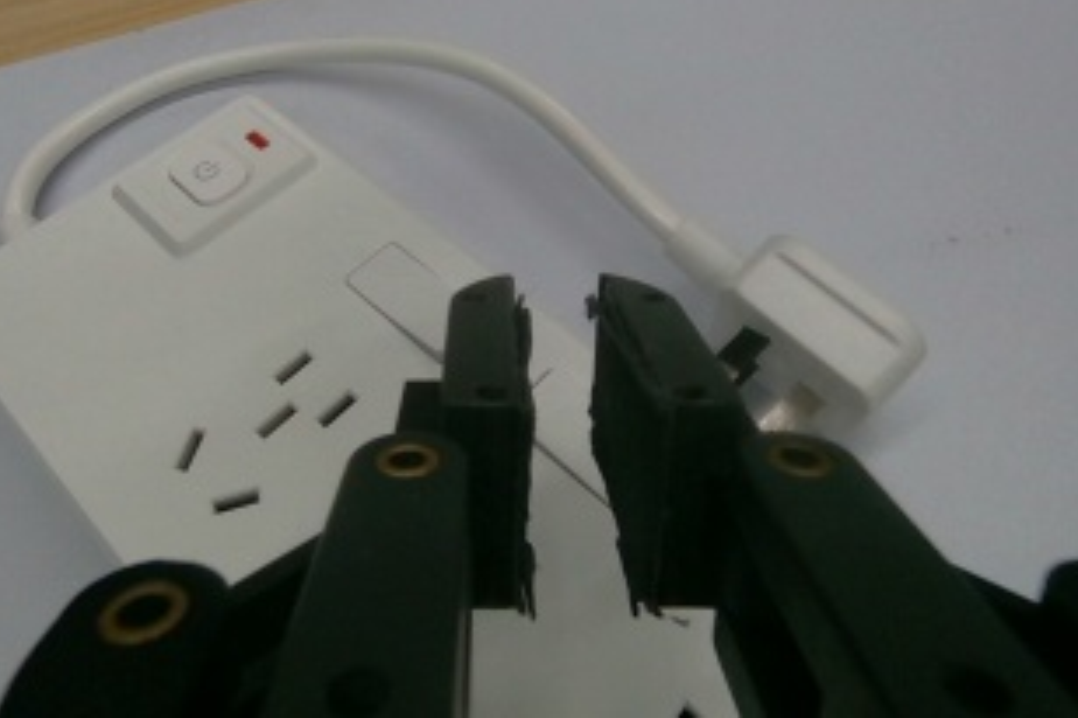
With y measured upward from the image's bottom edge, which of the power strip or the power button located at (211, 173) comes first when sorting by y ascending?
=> The power strip.
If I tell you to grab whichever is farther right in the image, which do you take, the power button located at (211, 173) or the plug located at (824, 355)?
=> The plug.
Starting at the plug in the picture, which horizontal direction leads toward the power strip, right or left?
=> Left.
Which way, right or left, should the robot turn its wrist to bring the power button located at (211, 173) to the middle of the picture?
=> Left.
